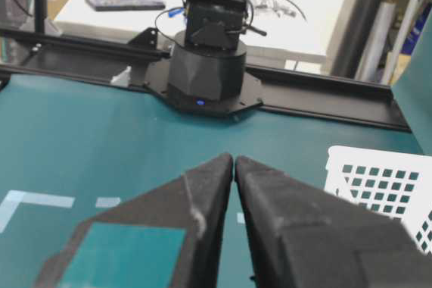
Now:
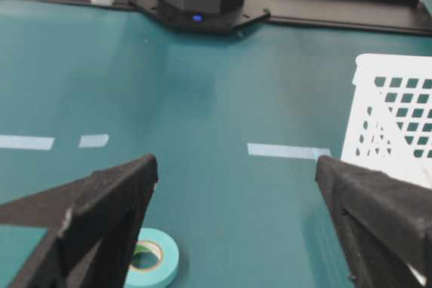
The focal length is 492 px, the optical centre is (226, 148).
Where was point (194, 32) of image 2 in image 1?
[197, 115]
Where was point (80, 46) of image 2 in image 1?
[99, 120]
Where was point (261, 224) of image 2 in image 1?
[245, 281]
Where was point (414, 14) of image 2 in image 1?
[389, 109]
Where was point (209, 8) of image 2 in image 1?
[211, 95]
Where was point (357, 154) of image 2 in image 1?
hidden
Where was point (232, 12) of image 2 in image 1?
[230, 99]
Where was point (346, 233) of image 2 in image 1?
on the gripper
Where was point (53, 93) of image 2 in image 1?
[74, 159]
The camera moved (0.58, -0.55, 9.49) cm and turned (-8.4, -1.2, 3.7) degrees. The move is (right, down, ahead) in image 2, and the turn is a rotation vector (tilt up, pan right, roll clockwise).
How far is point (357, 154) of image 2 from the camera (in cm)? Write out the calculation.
Same point in image 1: hidden, so can't triangulate
Depth by eye ~ 45.9 cm
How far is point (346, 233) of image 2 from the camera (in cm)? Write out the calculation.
Same point in image 1: it moves with the camera, so can't triangulate
Depth by eye ~ 13.3 cm
